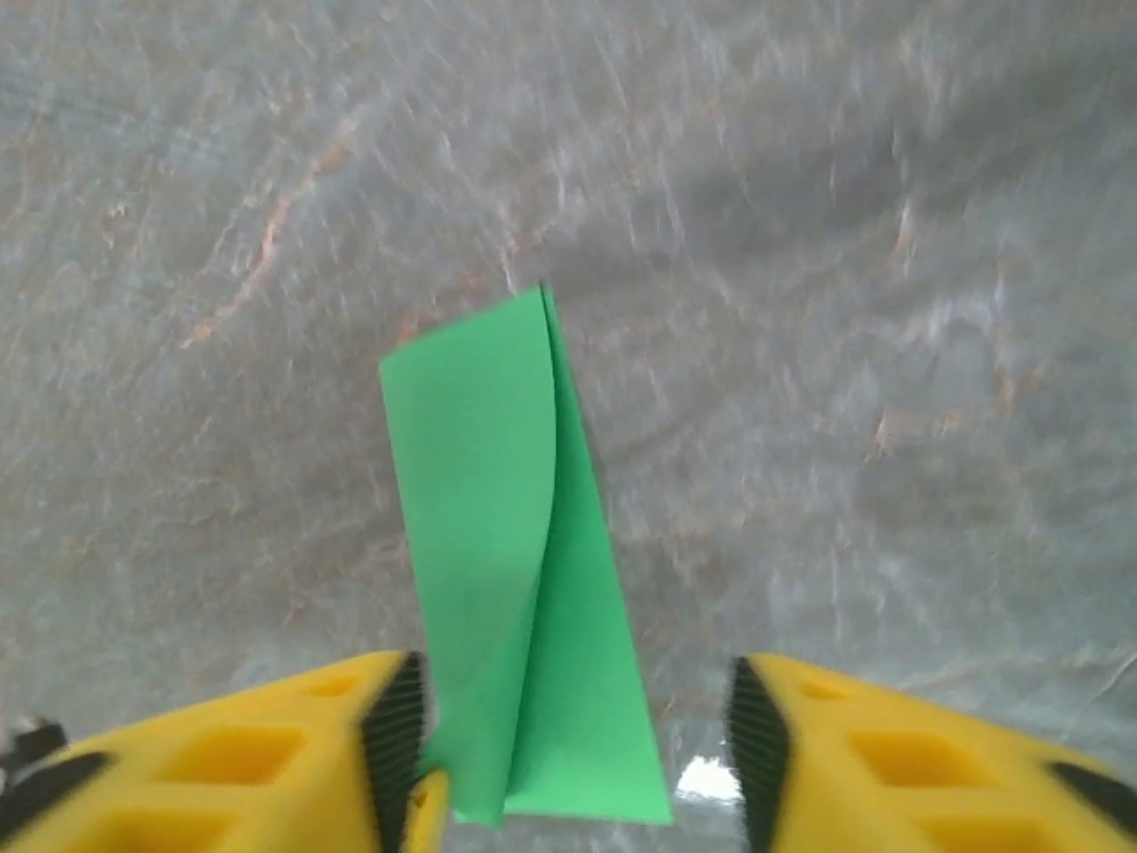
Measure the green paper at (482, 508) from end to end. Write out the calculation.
True size ≈ 19.1 cm
Edges: (442, 331), (553, 814)
Apparent size = √((553 − 442)² + (814 − 331)²) = 496 px
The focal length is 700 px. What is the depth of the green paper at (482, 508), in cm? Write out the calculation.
Depth = focal length × true size ÷ apparent size = 700 × 19.1 ÷ 496 = 27.0 cm
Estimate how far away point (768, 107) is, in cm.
20.5
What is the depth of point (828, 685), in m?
0.08
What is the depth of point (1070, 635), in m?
0.17
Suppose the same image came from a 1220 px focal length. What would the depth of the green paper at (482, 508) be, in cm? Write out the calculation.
Depth = focal length × true size ÷ apparent size = 1220 × 19.1 ÷ 496 = 47.0 cm
